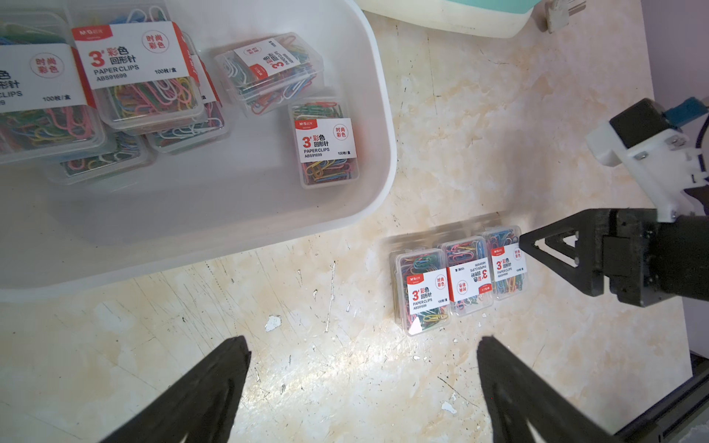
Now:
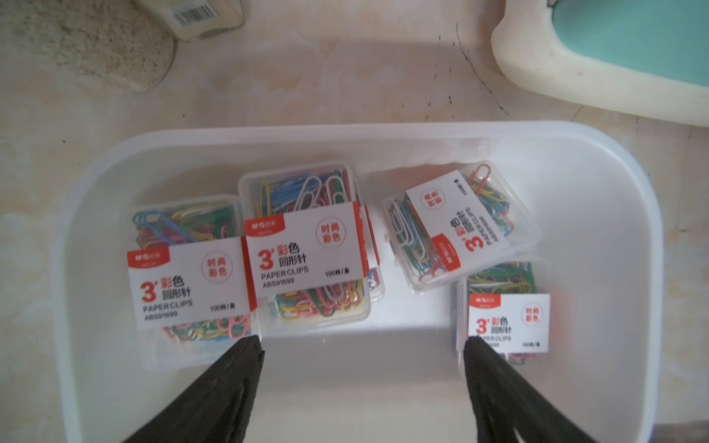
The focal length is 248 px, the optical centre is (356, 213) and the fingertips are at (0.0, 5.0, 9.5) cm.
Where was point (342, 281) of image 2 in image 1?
[171, 78]
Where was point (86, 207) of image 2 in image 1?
out of view
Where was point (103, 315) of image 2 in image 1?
out of view
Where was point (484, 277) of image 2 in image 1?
[305, 111]
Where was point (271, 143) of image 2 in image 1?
out of view
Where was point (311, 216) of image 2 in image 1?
[135, 28]
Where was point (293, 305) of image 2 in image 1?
[132, 109]
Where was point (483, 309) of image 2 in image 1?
[305, 130]
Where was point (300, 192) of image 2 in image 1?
[126, 20]
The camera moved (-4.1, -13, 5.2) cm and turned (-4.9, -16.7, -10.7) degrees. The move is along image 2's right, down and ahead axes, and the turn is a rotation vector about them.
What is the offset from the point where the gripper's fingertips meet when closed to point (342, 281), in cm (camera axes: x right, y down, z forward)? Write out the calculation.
In image 1: (171, 78)
Lens distortion: small
Corrected for the turn = (171, 78) rotated by (4.9, 16.7, 10.7) degrees = (285, 47)
Shift in y = 47 - 281 = -234 px
Pixels from centre = 47 - 213 = -166 px
Depth = (focal length * move down - pixels from centre * move ahead) / shift = (248 * (-13) - (-166) * 5.2) / (-234) = (-3224 - (-863.2)) / (-234) = -2360.8 / (-234) = 10.1 cm
Right of the camera ~ -0.6 cm
Down from the camera ~ 2.6 cm
From the fingertips = (right, down, depth) - fingertips = (-0.6, 2.6, 10.1) - (0.0, 5.0, 9.5) = (-0.6, -2.4, 0.6) cm
Between the fingers? no
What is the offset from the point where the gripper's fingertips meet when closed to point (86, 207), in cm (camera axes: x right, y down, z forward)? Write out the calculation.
In image 1: out of view, so can't triangulate
Estimated depth ~ 9.3 cm
Right of the camera = (x - centre x) * depth / focal length = (86 - 356) * 9.3 / 248 = -10.1 cm
Down from the camera = (y - centre y) * depth / focal length = (207 - 213) * 9.3 / 248 = -0.2 cm
From the fingertips = (right, down, depth) - fingertips = (-10.1, -0.2, 9.3) - (0.0, 5.0, 9.5) = (-10.1, -5.2, -0.2) cm
Between the fingers? no
